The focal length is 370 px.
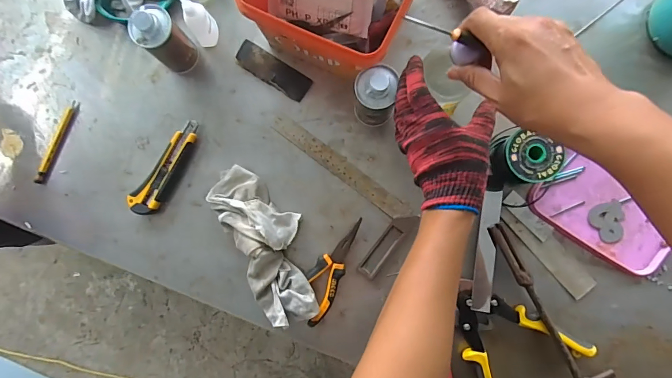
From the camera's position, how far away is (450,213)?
387mm

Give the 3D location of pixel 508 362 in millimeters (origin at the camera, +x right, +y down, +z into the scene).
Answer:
(233, 236, 503)

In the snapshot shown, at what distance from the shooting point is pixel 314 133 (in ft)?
1.754

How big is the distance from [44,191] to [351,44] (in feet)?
1.631

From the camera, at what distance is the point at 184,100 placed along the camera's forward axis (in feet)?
1.799

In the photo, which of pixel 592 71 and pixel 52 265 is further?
pixel 52 265

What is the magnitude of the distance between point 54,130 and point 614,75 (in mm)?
813

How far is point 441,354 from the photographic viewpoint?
344mm

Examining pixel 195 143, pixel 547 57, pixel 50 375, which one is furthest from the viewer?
pixel 50 375

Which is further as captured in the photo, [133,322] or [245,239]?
[133,322]

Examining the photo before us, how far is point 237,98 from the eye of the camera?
543mm

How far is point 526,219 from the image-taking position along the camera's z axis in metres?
0.513

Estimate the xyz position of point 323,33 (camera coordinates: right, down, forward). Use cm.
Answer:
(-1.8, -20.3, 48.9)

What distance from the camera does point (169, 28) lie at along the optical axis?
470 millimetres

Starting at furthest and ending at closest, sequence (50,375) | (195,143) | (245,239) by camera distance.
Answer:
(50,375)
(195,143)
(245,239)

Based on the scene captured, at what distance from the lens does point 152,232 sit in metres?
0.531

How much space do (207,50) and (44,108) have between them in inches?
10.32

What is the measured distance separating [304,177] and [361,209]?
9.3 cm

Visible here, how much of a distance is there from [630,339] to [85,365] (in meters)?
1.541

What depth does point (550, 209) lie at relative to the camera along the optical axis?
514 mm

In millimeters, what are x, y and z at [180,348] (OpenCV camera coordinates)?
(-545, 558, 1268)

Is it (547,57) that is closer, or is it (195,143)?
(547,57)

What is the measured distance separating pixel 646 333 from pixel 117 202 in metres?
0.758
